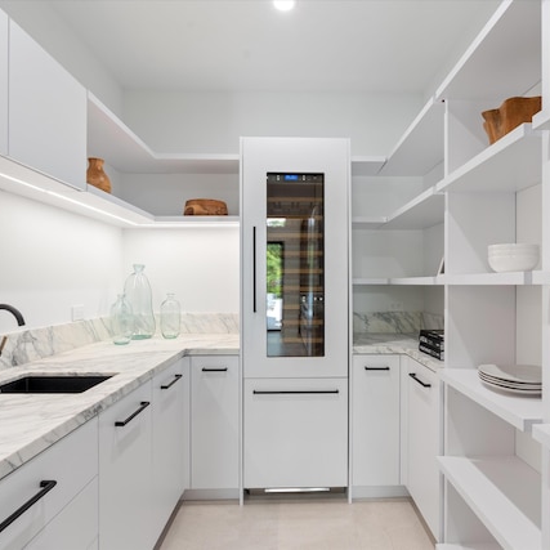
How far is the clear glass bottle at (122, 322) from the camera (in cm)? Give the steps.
Endpoints: (121, 293), (120, 345)
Real span ≈ 33.4 cm
Apparent span = √((121 - 120)² + (345 - 293)²) = 52 px
Focal length ≈ 400 px
Depth = focal length × real span / apparent span = 400 × 33.4 / 52 = 256.9 cm
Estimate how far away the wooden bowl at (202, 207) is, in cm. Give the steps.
Endpoints: (183, 207), (227, 207)
Real span ≈ 29.5 cm
Apparent span = 227 - 183 = 44 px
Depth = focal length × real span / apparent span = 400 × 29.5 / 44 = 268.2 cm
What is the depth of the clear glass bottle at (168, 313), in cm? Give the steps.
Endpoints: (170, 293), (170, 339)
Real span ≈ 31.5 cm
Apparent span = 339 - 293 = 46 px
Depth = focal length × real span / apparent span = 400 × 31.5 / 46 = 273.9 cm
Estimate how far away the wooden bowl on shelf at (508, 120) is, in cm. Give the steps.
Endpoints: (484, 129), (542, 99)
Real span ≈ 21.7 cm
Apparent span = √((542 - 484)² + (129 - 99)²) = 65 px
Depth = focal length × real span / apparent span = 400 × 21.7 / 65 = 133.5 cm
